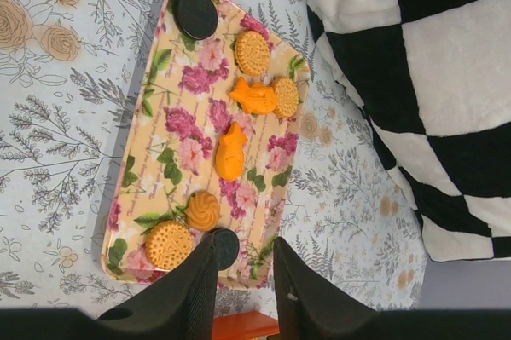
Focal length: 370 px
1. Would the orange cookie at (168,245) need to move right or left in this photo to end up aligned with the gripper?
Right
2. For the black cookie at (195,12) to reach the location of the floral tray at (185,113), what distances along the camera's left/right, up/down and forward/back are needed? [centimetres]
Left by 1.2 centimetres, down by 9.6 centimetres, forward by 1.3 centimetres
3. Answer down or up: on screen, which way is the floral tray at (185,113) from the orange cookie at (168,245)?
Up
